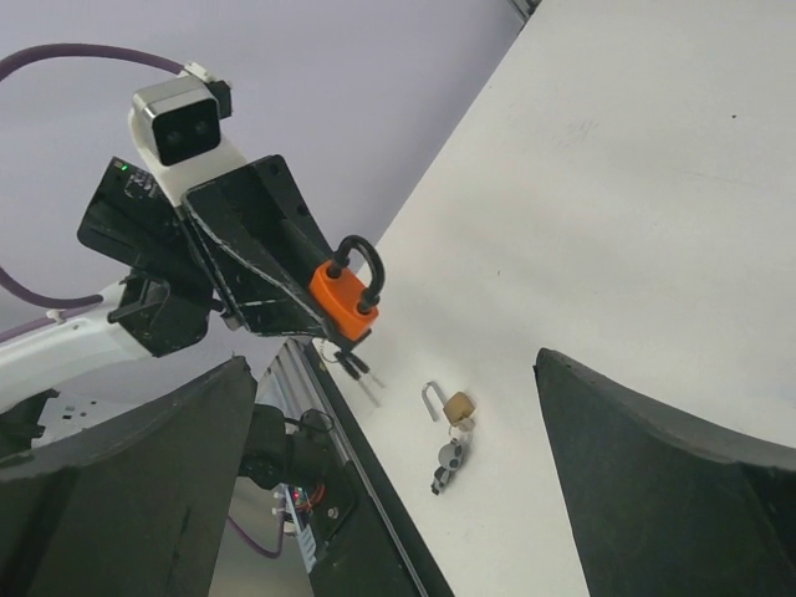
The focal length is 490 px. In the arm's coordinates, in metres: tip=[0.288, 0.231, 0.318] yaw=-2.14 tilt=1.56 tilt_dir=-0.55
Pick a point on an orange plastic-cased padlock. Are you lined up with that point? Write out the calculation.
Orange plastic-cased padlock: pixel (338, 295)
Going straight down, the gripper lands at: (722, 534)
Gap right in the image ≈ -0.072 m
Gap up in the image ≈ 0.085 m
Image right, in the arm's axes = (cos(yaw), sin(yaw)) = (cos(-2.14), sin(-2.14)) = (-0.539, -0.842)
Image up, in the arm's axes = (-sin(yaw), cos(yaw)) = (0.842, -0.539)
Move = gap right × image right + gap up × image up = -0.072 × (-0.539, -0.842) + 0.085 × (0.842, -0.539) = (0.110, 0.015) m
Goal = tip + move = (0.288, 0.231) + (0.110, 0.015) = (0.398, 0.246) m
Length of the move = √(0.110² + 0.015²) = 0.111 m
Lined up (within 0.02 m)? 0.111 ≥ 0.02, so no
